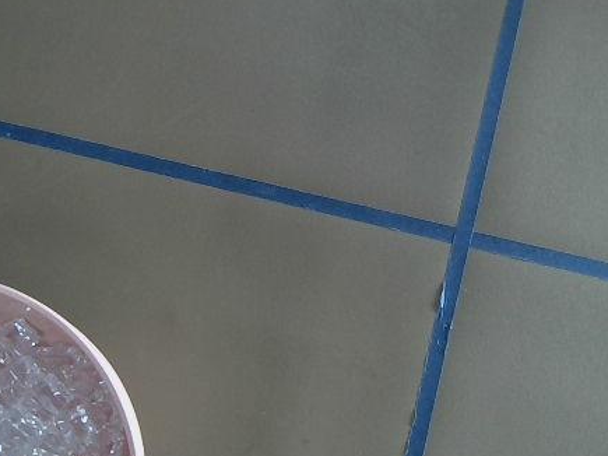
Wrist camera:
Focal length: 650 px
Q1. Is the spot at pixel (477,423) out past 200 mm from the camera?
A1. yes

Q2. How far apart are the spot at pixel (157,38) and the spot at pixel (317,388) in real space, point to point? Measure in mm.
A2. 241

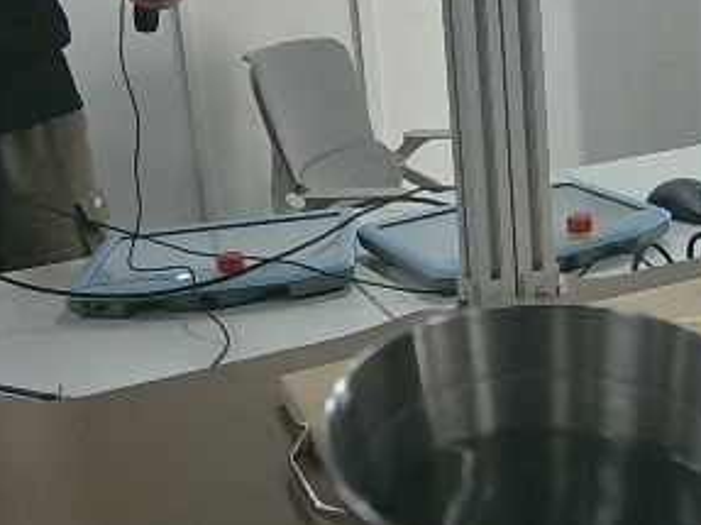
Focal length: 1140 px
Q3. Is the spot at pixel (13,50) out past 3000 mm from the camera?
A3. no

Q4. How far apart are the spot at pixel (18,308) and the spot at pixel (338,157) in real space, point to point? Measure in mm.
A4. 1173

